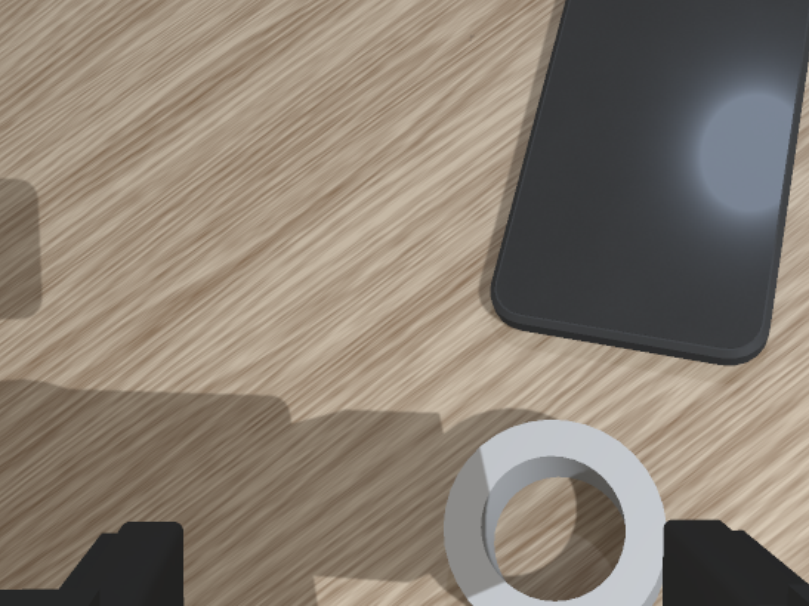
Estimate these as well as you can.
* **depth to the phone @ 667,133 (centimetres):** 27.3
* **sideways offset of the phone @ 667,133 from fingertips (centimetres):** right: 7.6
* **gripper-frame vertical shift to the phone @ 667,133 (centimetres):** up: 7.4
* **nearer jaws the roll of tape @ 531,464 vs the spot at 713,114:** roll of tape @ 531,464
